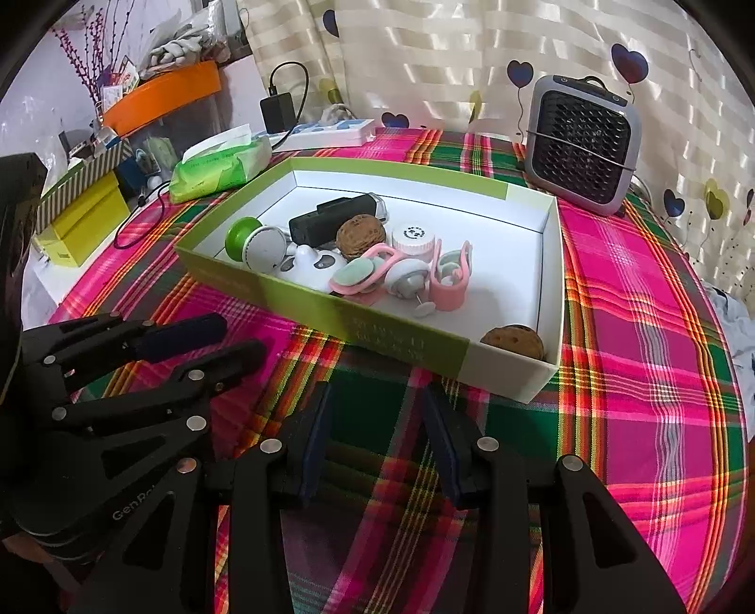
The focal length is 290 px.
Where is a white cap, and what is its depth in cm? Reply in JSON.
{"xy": [415, 239], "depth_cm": 16.8}
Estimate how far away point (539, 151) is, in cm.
22.4
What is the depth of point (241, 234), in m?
0.18
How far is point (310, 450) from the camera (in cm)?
7.8
